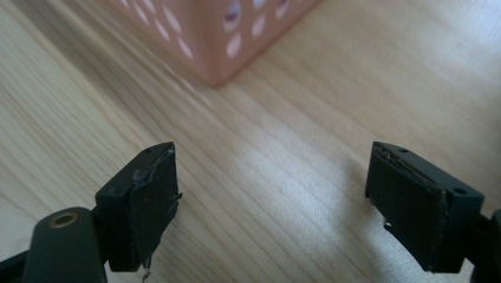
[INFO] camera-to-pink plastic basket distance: 9.6 centimeters
